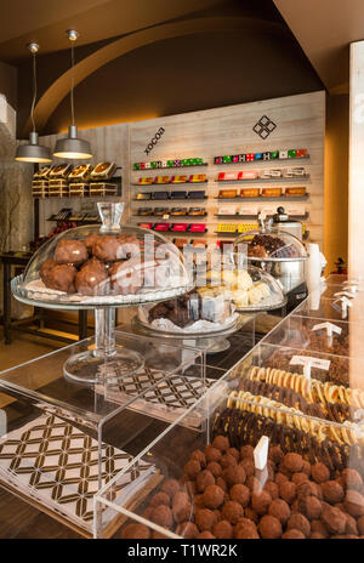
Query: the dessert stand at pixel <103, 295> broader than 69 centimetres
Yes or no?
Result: no
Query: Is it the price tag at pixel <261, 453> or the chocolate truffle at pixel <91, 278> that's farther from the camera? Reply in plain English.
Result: The chocolate truffle.
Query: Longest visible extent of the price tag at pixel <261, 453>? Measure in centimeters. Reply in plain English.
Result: Around 4.8 centimetres long.
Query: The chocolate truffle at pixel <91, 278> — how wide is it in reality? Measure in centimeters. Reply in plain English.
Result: Probably around 6.3 centimetres.
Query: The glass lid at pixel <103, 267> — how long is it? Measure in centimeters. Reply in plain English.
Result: Roughly 32.1 centimetres.
